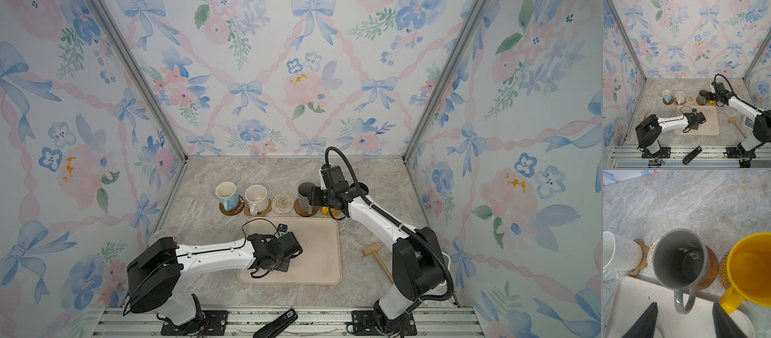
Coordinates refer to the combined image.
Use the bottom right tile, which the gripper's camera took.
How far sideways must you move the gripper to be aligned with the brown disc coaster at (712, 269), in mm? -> The lateral shift required before the jaws line up with the brown disc coaster at (712, 269) is 67 mm right.
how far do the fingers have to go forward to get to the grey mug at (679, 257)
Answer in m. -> Counting only the direction the gripper points, the grey mug at (679, 257) is ahead of the jaw tips by 0.130 m.
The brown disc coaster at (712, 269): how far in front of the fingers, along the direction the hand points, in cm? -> Ignoring sideways offset, the brown disc coaster at (712, 269) is ahead of the fingertips along the gripper's axis by 11.6 cm.
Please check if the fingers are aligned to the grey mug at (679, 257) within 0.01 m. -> no
